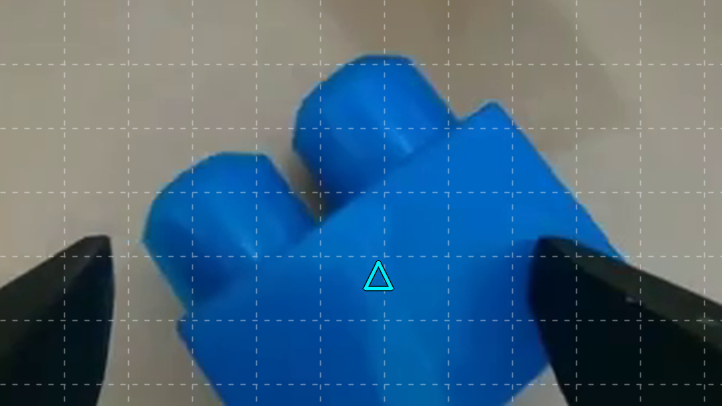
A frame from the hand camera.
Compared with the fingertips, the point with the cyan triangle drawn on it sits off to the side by 7 mm to the right.
